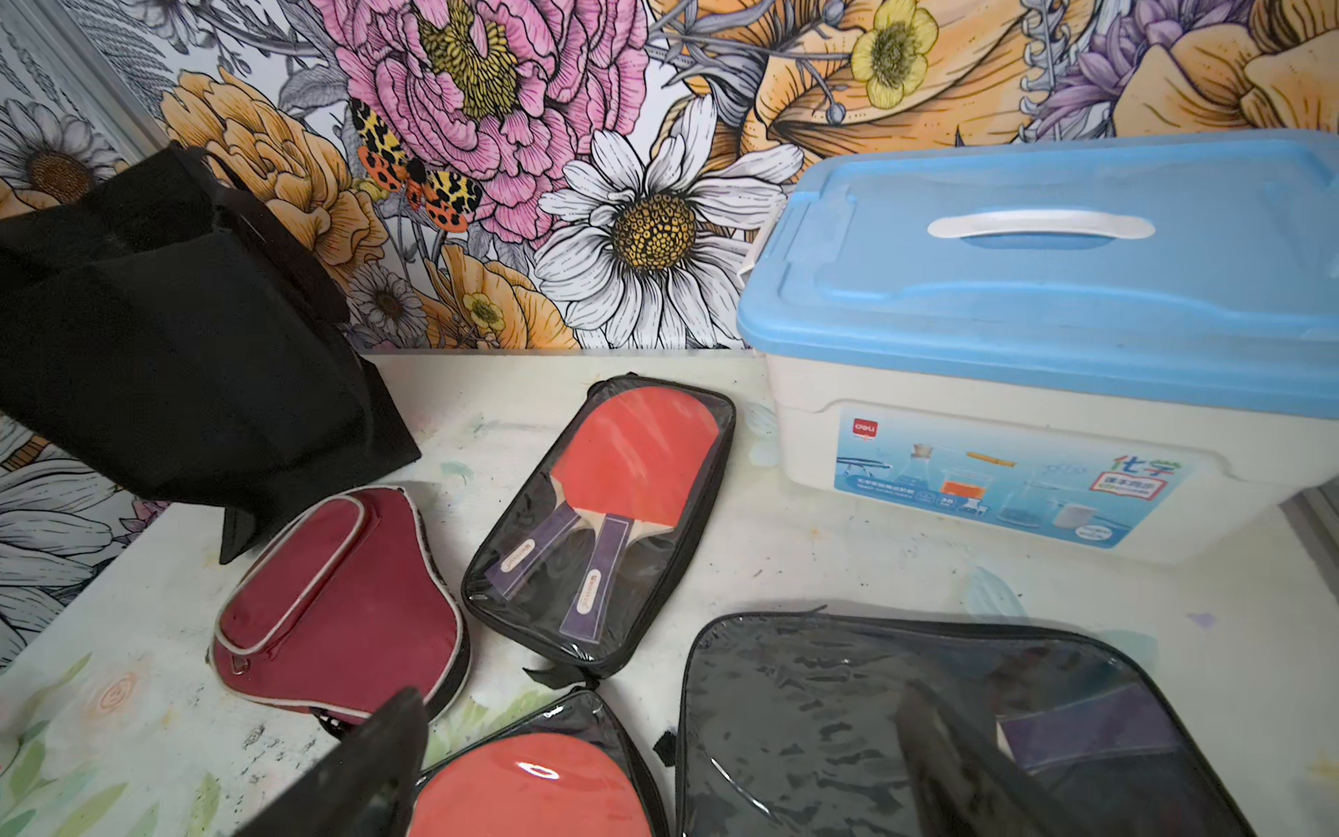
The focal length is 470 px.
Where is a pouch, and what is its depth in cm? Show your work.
Position in the image: (579, 565)
Edge pixels: (527, 646), (690, 387)
Span in the image = sqrt((690 - 527)**2 + (646 - 387)**2) = 306 px
Real span ~ 27.4 cm
Distance = focal length * real span / span in the image = 470 * 27.4 / 306 = 42.1 cm
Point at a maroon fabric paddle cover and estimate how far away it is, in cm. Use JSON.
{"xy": [341, 626], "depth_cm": 38.6}
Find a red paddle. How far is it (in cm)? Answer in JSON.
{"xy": [541, 782], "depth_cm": 29.8}
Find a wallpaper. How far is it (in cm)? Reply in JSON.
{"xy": [527, 167], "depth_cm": 52.0}
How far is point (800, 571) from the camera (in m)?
0.380
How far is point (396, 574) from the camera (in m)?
0.406
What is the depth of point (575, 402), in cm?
57.1
